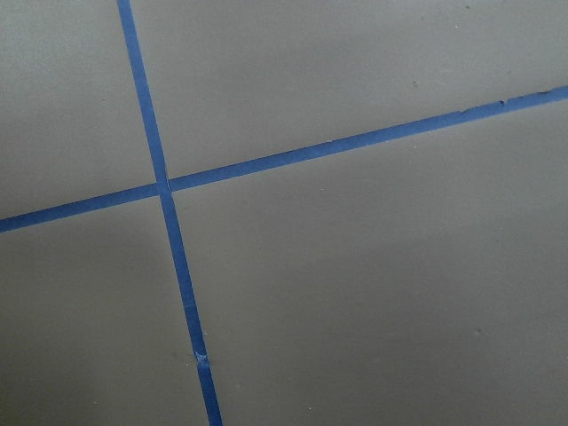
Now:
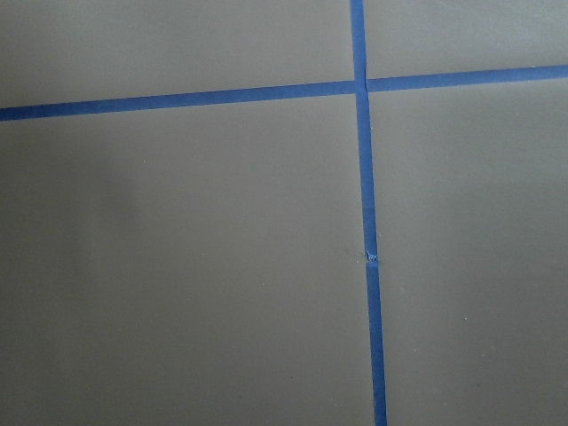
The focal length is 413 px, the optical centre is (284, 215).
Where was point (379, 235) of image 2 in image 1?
[205, 333]
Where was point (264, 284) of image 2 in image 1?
[96, 402]
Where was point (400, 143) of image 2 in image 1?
[211, 236]
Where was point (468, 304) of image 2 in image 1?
[308, 393]
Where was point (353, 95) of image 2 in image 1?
[158, 196]
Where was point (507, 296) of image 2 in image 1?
[347, 378]
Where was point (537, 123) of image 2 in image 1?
[343, 195]
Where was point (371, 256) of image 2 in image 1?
[200, 357]
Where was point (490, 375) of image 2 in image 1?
out of view
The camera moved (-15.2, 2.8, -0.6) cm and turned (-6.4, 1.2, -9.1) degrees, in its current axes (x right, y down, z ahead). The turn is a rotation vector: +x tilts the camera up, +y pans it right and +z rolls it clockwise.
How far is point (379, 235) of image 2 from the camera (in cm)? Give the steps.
In image 1: (205, 333)
Lens distortion: small
With the camera's turn undone = (205, 333) rotated by (6.4, -1.2, 9.1) degrees = (184, 271)
Disparity in x = 184 − 379 = -195 px
Pixels from centre = 184 − 284 = -100 px
Depth = (focal length × move right − pixels from centre × move ahead) / disparity = (413 × (-15.2) − (-100) × (-0.6)) / (-195) = (-6277.6 − 60) / (-195) = -6337.6 / (-195) = 32.5 cm
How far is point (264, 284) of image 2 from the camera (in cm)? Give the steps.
In image 1: (96, 402)
Lens distortion: small
With the camera's turn undone = (96, 402) rotated by (6.4, -1.2, 9.1) degrees = (70, 319)
Disparity in x = 70 − 264 = -194 px
Pixels from centre = 70 − 284 = -214 px
Depth = (focal length × move right − pixels from centre × move ahead) / disparity = (413 × (-15.2) − (-214) × (-0.6)) / (-194) = (-6277.6 − 128.4) / (-194) = -6406 / (-194) = 33.0 cm
